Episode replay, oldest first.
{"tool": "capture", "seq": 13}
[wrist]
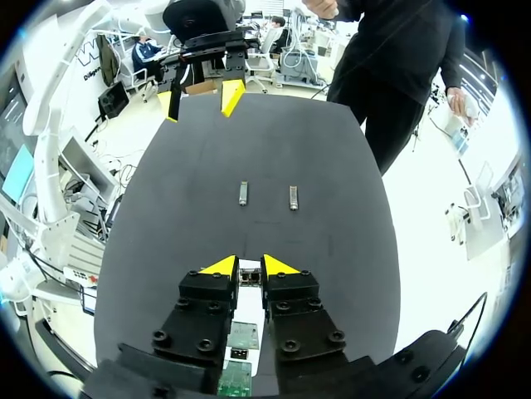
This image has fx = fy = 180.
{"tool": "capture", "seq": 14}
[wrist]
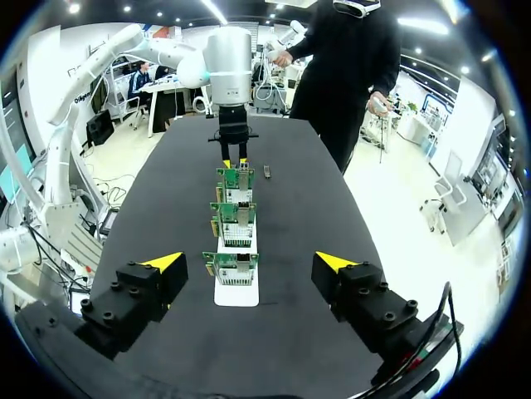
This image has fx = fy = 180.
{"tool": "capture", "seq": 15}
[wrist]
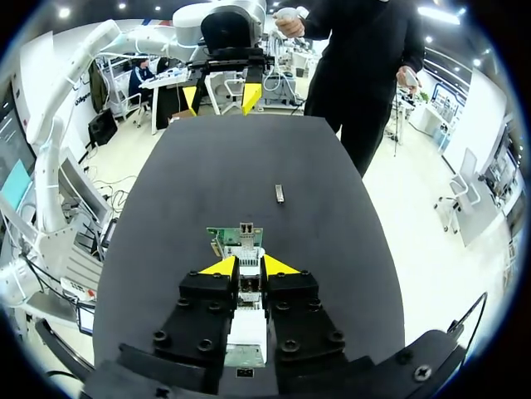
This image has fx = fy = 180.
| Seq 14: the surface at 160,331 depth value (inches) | 8.2 |
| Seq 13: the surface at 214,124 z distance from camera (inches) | 19.0 |
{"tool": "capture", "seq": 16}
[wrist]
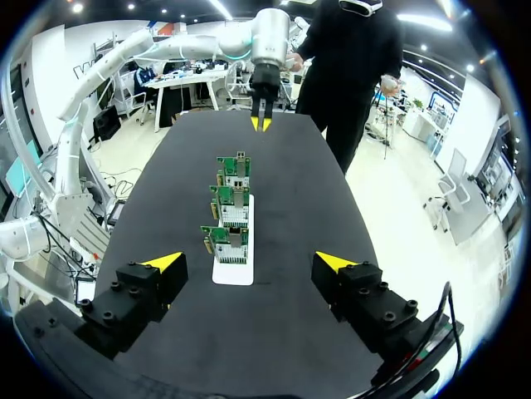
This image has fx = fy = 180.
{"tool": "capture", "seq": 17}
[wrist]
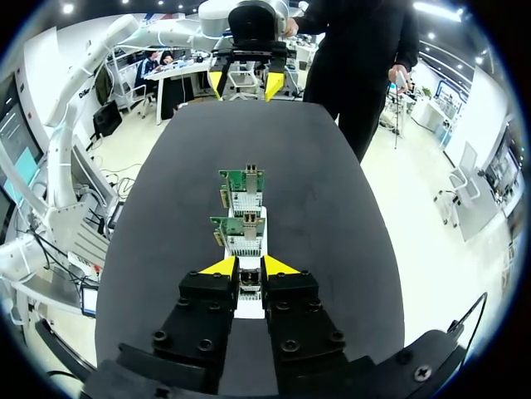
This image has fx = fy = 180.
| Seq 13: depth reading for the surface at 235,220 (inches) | 13.1 |
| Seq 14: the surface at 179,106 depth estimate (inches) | 88.8 |
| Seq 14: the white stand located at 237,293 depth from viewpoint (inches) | 11.0 |
